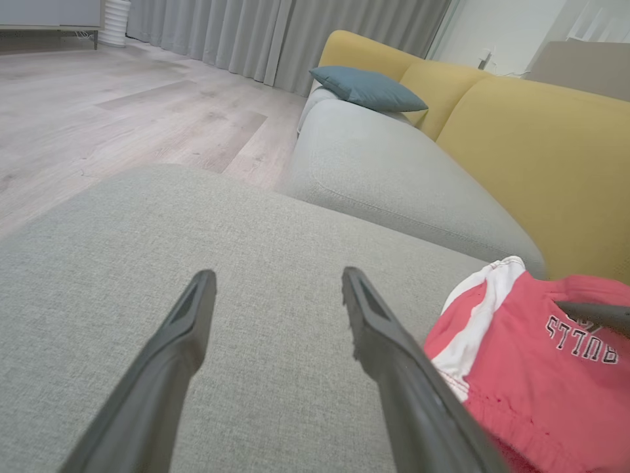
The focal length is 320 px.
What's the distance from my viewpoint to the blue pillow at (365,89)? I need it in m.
1.593m.
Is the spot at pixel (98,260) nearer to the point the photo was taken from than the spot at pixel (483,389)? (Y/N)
N.
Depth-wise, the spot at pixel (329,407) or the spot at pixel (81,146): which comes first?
The spot at pixel (329,407).
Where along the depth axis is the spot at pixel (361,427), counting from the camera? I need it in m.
0.192m.
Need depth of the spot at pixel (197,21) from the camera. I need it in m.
3.238m.
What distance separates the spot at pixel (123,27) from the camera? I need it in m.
2.649m.
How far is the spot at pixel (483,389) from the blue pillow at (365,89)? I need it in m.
1.620m.
